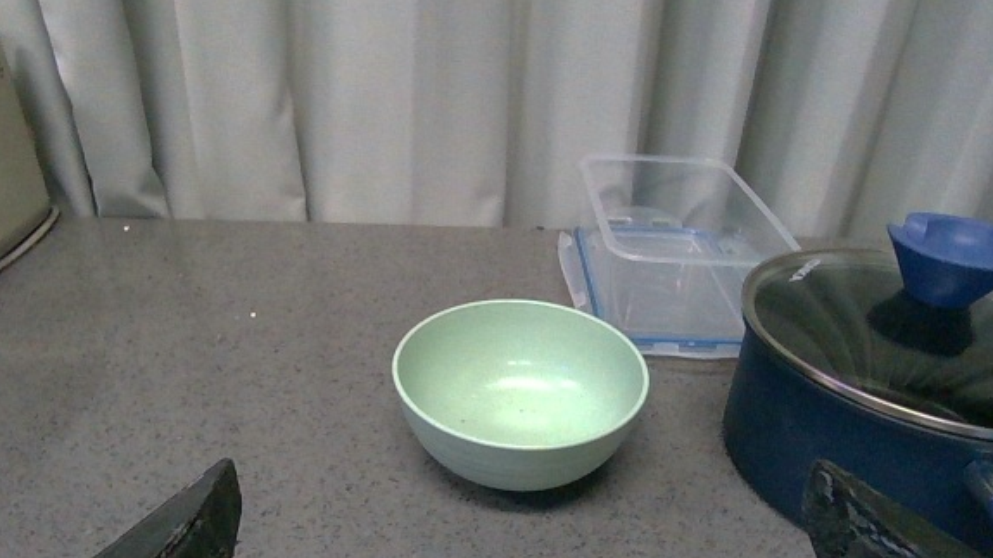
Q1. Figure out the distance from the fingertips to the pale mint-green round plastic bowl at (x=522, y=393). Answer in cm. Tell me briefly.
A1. About 34 centimeters.

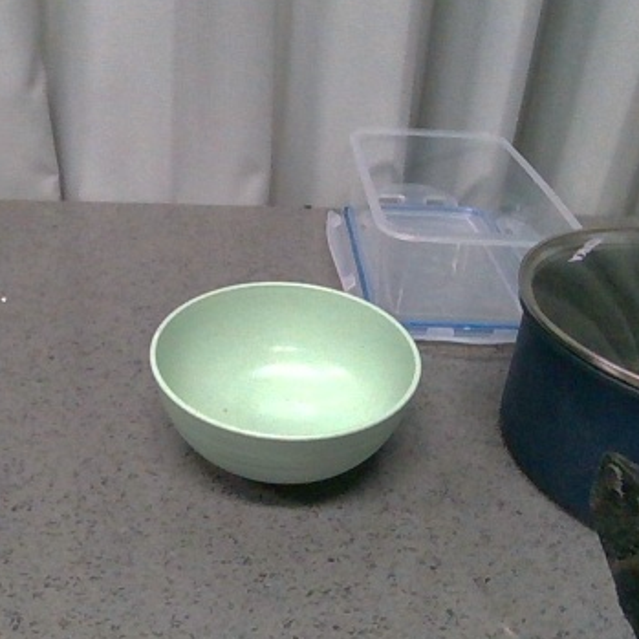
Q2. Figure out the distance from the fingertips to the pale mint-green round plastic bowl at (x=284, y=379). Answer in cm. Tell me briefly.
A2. About 34 centimeters.

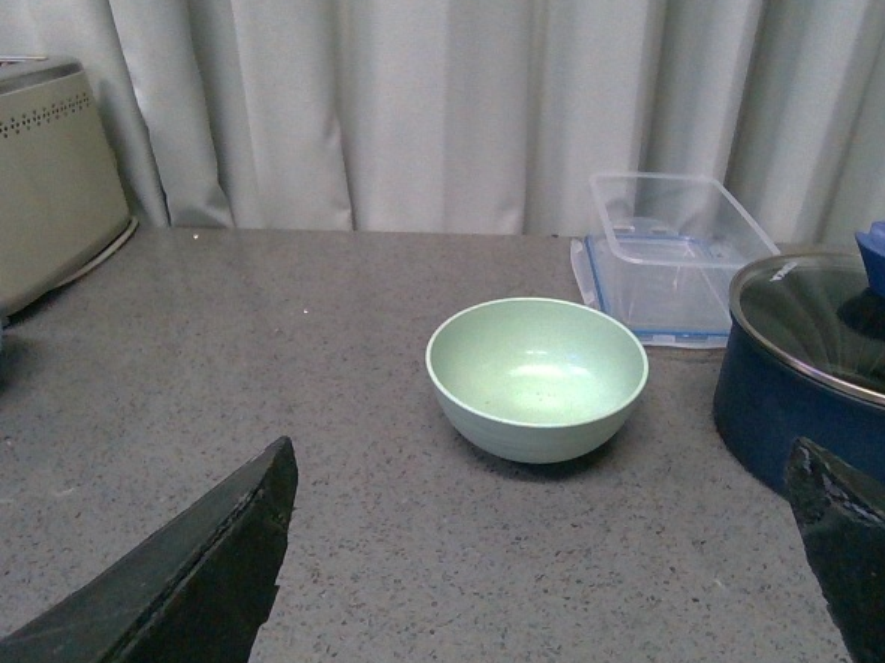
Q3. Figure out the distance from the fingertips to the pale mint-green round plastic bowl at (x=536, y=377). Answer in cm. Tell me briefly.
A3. About 34 centimeters.

